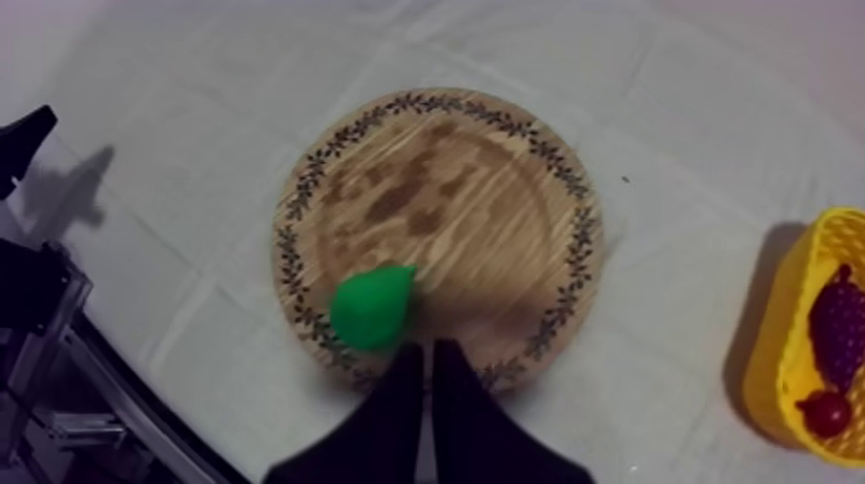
Can you tell whether the pear is broader than 130 mm? Reply YES or NO.
Answer: NO.
In this picture, how far from the camera is the basket?
Answer: About 344 mm.
Using depth, how far is the pear near (373, 305) from the board near (451, 193)?
Answer: About 139 mm.
camera to the pear distance pls
Answer: About 382 mm.
What's the depth of the board in this frame?
Answer: About 464 mm.
